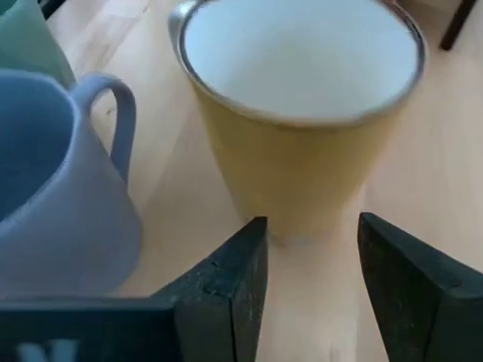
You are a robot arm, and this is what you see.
A crop window is centered on the green mug near (4,38). To re-center it on the handle near (96,83), which way should it slide, right or left? -> right
Suppose something hits the cream-yellow mug near (304,68) on the side opposite the green mug near (4,38). Does the cream-yellow mug near (304,68) move right or left in the image? -> left
From the camera's view, which way should the cream-yellow mug near (304,68) be slid if it is meant to get closer to the handle near (96,83) sideways: right or left? -> left
Looking through the wrist camera, on which side of the gripper would you not find the lavender mug near (49,226): right or left? -> right
Which side of the lavender mug near (49,226) do I nudge, right or left, so it ends up closer to the middle of the image? -> left
